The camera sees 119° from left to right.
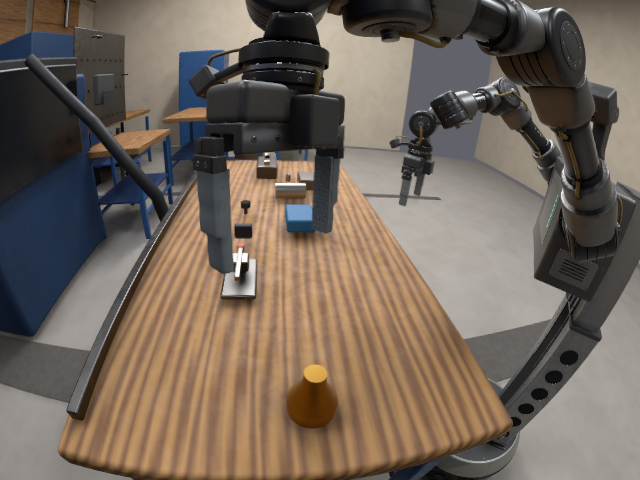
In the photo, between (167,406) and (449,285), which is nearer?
(167,406)

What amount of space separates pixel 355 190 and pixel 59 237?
6.940 ft

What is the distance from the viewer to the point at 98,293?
181.7 cm

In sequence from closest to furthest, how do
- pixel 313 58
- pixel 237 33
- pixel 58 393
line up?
pixel 313 58 < pixel 58 393 < pixel 237 33

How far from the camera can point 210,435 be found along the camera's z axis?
1.389 ft

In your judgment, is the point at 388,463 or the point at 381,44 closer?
the point at 388,463

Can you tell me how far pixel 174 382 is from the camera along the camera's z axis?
50.4 centimetres

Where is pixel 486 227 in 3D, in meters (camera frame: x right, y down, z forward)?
(2.045, -0.154, 3.397)

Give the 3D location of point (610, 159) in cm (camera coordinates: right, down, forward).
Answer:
(490.7, -136.0, 341.3)

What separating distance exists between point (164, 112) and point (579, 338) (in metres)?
6.940

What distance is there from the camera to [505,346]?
1707 millimetres

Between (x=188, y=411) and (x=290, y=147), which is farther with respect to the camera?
(x=188, y=411)

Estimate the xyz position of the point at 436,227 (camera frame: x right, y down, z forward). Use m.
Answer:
(1.293, -0.139, 3.245)

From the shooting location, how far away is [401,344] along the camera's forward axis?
65.1 cm

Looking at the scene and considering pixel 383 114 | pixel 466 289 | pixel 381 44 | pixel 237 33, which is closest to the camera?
pixel 466 289

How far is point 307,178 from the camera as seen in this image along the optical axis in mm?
1437

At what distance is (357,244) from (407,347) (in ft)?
1.501

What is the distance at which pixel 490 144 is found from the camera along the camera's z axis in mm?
6719

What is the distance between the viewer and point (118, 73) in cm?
235.4

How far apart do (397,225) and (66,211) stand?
3099 millimetres

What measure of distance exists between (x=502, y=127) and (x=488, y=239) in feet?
15.808

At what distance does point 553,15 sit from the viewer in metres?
0.198

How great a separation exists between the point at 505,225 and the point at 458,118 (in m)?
3.551
